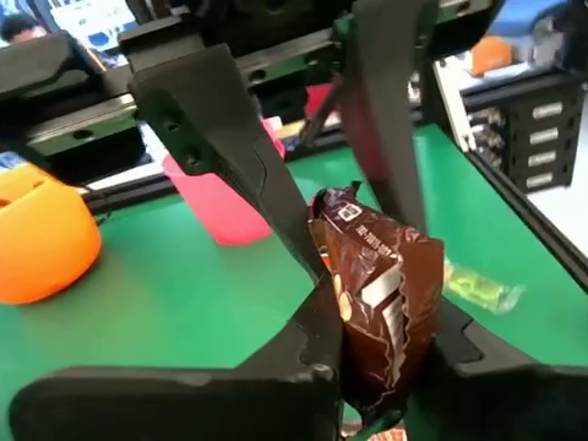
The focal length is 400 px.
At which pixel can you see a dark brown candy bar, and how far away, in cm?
(380,294), 6.9 cm

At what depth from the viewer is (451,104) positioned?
56.0 cm

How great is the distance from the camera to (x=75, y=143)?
13.7cm

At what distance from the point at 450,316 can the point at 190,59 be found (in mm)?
93

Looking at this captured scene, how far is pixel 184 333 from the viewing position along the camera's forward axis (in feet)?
1.335

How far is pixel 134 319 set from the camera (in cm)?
44.8

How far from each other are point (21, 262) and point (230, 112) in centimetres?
48.0

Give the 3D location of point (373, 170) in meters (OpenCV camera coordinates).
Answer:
(0.027, -0.017, 0.134)

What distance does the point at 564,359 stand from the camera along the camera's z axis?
0.891 feet

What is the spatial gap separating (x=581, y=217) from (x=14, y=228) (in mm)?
1767

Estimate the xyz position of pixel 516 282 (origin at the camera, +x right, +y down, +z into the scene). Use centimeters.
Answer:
(19.7, 5.5, 33.8)

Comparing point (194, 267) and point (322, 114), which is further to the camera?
point (322, 114)

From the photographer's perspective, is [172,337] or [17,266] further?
[17,266]

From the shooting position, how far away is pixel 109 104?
0.439 ft

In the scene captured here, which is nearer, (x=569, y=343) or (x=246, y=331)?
(x=569, y=343)

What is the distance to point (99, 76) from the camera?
0.437ft

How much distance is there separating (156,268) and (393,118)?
45.7 cm

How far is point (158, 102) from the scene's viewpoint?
115mm
